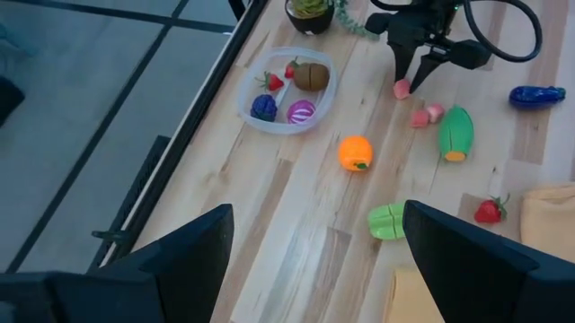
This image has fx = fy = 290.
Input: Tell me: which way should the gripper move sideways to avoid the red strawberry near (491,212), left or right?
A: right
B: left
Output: B: left
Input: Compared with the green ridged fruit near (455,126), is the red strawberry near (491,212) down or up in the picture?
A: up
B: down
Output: B: down
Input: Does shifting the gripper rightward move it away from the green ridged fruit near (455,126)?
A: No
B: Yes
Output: A: No
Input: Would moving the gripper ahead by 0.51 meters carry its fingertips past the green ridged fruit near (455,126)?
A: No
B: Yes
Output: B: Yes
